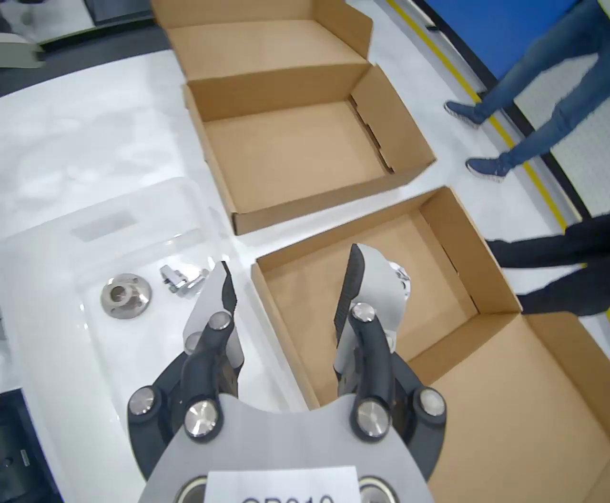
Let me know the depth of point <86, 148>. Give it in inches. Answer: 12.5
Tell which is farther away: point <283, 25> or point <339, 196>. Answer: point <283, 25>
What's the z-distance of point <478, 165> from the camera (inches)? Answer: 50.6
What distance is point <284, 300> from the camera at (inches)? Answer: 12.4
At what distance from the camera does point <109, 471> appear (inches)? Answer: 8.9
what depth is point <161, 487> at
Give it in inches. Answer: 1.8
how far away is point <339, 196> from point <478, 165>
Give it in inches. Answer: 57.2
